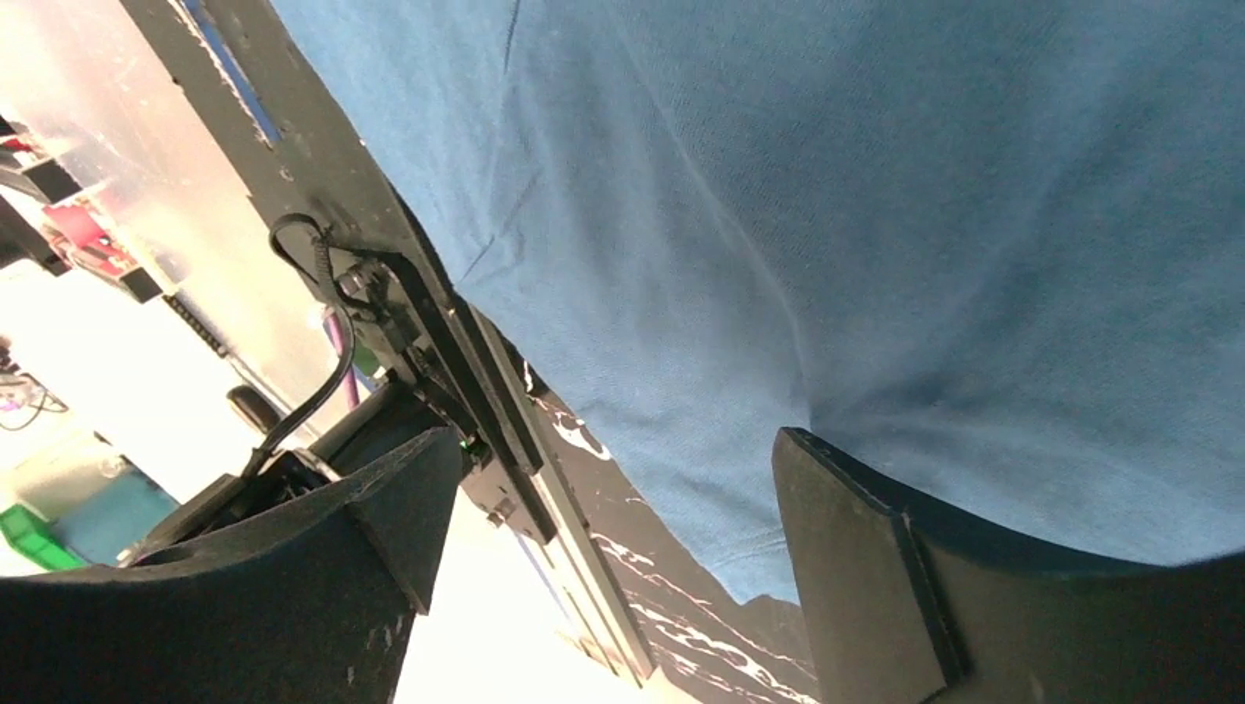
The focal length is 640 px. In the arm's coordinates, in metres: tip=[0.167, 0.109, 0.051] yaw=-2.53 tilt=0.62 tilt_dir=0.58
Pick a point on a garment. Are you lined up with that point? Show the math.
Garment: at (849, 219)
Going straight down, the gripper lands at: (676, 334)
Gap right in the image ≈ 0.035 m
Gap up in the image ≈ 0.056 m
Image right, in the arm's axes = (cos(yaw), sin(yaw)) = (cos(-2.53), sin(-2.53)) = (-0.819, -0.574)
Image up, in the arm's axes = (-sin(yaw), cos(yaw)) = (0.574, -0.819)
Move = gap right × image right + gap up × image up = 0.035 × (-0.819, -0.574) + 0.056 × (0.574, -0.819) = (0.003, -0.066) m
Target = tip + move = (0.167, 0.109) + (0.003, -0.066) = (0.170, 0.043) m
Length of the move = √(0.003² + (-0.066)²) = 0.066 m
Lined up (within 0.02 m)? 0.066 ≥ 0.02, so no
